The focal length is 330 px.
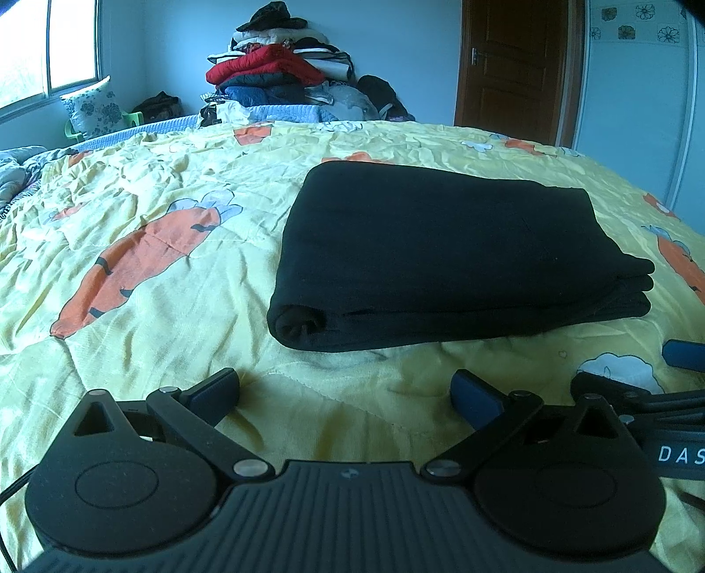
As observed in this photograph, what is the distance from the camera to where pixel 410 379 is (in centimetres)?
14.6

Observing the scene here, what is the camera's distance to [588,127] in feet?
3.413

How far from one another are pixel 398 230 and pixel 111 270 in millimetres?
228

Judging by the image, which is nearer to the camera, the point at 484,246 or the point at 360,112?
the point at 484,246

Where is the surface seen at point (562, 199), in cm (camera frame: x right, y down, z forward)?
(20.2, -9.2, 25.6)

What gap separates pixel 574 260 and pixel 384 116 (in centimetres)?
207.5

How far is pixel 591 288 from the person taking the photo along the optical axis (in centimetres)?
16.9

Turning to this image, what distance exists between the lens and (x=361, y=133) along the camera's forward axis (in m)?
0.578

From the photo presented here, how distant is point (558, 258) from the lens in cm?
19.3

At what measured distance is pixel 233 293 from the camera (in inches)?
7.76

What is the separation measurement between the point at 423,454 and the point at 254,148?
1.730ft

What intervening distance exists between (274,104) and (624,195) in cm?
168.2

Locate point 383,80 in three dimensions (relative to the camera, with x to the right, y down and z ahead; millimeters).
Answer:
(232, -1549, 1997)

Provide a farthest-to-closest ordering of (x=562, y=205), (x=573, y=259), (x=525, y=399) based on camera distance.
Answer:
(x=562, y=205) > (x=573, y=259) > (x=525, y=399)

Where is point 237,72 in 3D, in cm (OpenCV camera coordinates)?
(-66.1, -130.4, 150.5)

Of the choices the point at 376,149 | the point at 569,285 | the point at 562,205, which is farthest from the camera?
the point at 376,149

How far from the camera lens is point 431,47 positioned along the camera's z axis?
184.4 centimetres

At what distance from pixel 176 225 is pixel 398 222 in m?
0.210

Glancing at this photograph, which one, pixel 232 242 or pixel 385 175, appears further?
pixel 385 175

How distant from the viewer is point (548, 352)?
0.161 metres

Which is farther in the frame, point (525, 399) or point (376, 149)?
point (376, 149)

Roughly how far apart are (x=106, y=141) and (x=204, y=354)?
146.5 cm

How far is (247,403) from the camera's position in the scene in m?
0.139
